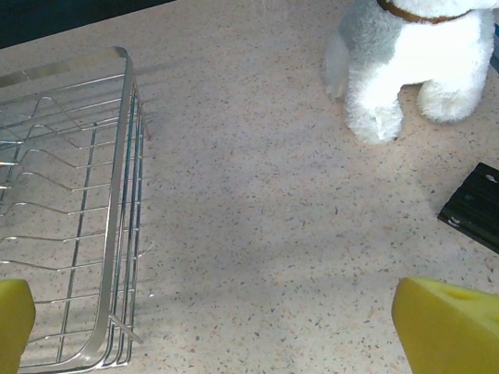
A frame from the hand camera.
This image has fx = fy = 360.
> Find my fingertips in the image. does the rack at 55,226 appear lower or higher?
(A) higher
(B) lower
A
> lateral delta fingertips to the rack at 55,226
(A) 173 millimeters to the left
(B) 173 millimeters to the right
A
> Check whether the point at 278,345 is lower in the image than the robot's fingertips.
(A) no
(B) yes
B
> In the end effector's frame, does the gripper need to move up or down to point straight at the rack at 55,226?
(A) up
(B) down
B
